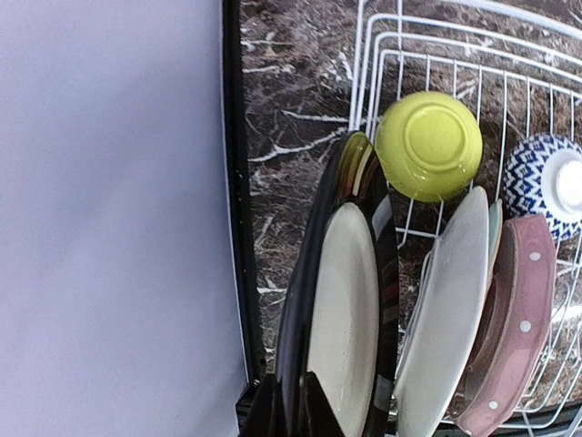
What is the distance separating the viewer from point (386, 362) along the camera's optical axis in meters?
0.208

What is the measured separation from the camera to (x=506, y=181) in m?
0.258

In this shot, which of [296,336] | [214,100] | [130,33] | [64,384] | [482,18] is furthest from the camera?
[214,100]

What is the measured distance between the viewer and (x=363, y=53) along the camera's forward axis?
12.62 inches

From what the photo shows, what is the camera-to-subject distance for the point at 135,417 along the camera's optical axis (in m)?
0.230

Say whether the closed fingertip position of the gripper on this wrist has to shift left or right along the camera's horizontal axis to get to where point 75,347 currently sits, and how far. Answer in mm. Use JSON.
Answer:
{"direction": "left", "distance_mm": 160}

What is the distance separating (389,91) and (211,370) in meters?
0.405

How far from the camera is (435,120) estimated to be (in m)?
0.238

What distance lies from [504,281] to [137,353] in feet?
1.018

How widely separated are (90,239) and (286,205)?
220mm

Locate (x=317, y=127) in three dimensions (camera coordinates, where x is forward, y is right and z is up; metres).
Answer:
(0.346, 0.039, 0.105)

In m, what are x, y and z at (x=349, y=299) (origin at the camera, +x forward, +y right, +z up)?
(0.167, 0.037, -0.044)

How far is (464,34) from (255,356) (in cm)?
52.3

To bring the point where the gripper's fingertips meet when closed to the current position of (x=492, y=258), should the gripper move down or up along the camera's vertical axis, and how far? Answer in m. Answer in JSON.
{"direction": "up", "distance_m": 0.033}

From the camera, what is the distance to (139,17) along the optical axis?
25.5 cm

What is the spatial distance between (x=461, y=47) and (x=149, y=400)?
1.664 ft

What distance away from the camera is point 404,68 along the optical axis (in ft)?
1.010

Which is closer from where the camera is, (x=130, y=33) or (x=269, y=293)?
(x=130, y=33)

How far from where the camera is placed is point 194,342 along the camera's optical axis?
1.120 ft

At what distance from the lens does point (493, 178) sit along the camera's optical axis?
28.7 centimetres

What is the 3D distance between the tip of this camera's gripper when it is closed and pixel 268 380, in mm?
12

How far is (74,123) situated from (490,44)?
433mm

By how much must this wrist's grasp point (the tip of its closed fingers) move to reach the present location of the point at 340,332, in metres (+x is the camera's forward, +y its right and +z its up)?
(0.064, 0.028, -0.006)

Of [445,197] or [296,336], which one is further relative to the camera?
[445,197]

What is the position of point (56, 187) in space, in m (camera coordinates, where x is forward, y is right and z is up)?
(0.184, -0.164, 0.024)

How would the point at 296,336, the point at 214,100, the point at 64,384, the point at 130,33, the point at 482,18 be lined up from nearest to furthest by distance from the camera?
the point at 296,336 < the point at 64,384 < the point at 130,33 < the point at 482,18 < the point at 214,100

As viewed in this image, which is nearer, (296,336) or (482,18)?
(296,336)
